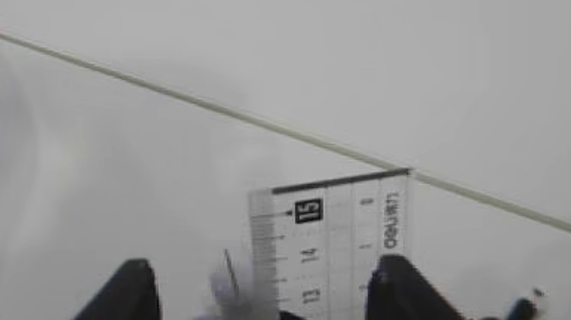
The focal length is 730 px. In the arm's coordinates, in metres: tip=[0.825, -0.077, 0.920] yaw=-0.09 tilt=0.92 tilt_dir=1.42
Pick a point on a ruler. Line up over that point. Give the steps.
Ruler: at (331, 251)
Where the gripper would land: (252, 304)
Gap right in the picture ≈ 0.014 m
Gap up in the picture ≈ 0.008 m
Picture right, in the arm's axes = (cos(yaw), sin(yaw)) = (cos(-0.09), sin(-0.09)) = (0.996, -0.090)
Picture up, in the arm's axes = (-sin(yaw), cos(yaw)) = (0.090, 0.996)
Move = gap right × picture right + gap up × picture up = 0.014 × (0.996, -0.090) + 0.008 × (0.090, 0.996) = (0.015, 0.007) m
New position = tip + move = (0.825, -0.077) + (0.015, 0.007) = (0.840, -0.070) m
Distance to move = √(0.015² + 0.007²) = 0.017 m
Lined up already (within 0.02 m)? 0.017 < 0.02, so yes
